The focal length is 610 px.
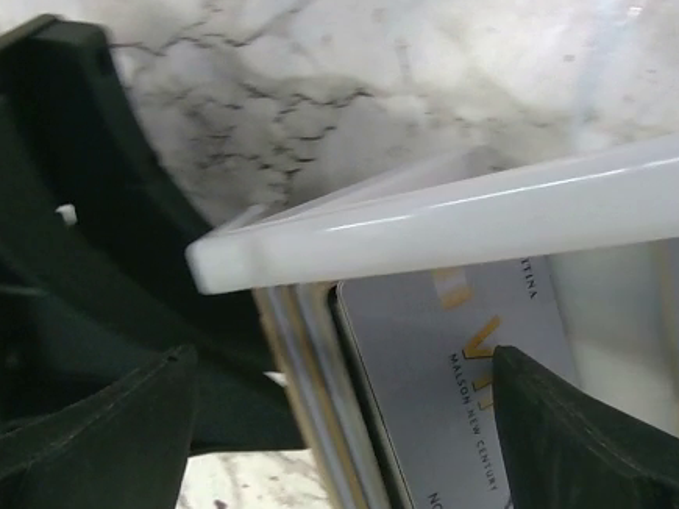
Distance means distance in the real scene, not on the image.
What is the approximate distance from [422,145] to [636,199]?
0.325 feet

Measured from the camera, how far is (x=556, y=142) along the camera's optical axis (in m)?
0.147

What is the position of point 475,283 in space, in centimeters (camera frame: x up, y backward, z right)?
(-0.7, -14.1, 3.2)

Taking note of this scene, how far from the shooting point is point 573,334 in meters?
0.160

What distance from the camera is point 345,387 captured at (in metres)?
0.135

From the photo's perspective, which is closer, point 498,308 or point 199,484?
point 498,308

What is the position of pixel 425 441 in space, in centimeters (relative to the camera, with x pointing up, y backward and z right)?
(-4.3, -13.7, 2.0)

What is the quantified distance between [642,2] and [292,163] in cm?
10.9

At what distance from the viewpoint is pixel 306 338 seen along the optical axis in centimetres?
13.8

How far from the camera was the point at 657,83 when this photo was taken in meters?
0.130

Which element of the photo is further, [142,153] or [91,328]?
[142,153]

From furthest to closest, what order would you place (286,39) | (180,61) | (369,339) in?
1. (180,61)
2. (286,39)
3. (369,339)

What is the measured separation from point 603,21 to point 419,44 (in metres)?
0.046

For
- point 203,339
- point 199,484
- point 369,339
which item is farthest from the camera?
point 199,484

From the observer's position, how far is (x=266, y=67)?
19.3cm

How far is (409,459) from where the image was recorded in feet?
0.447

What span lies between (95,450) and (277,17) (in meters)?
0.137

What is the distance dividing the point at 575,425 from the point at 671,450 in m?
0.014

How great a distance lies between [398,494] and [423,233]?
0.240ft

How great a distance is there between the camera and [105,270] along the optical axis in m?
0.145

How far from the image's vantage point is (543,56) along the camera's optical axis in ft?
0.468

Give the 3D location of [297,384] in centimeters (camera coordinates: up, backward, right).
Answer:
(-3.1, -14.5, -1.0)

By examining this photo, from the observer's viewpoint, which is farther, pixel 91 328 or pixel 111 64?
pixel 111 64
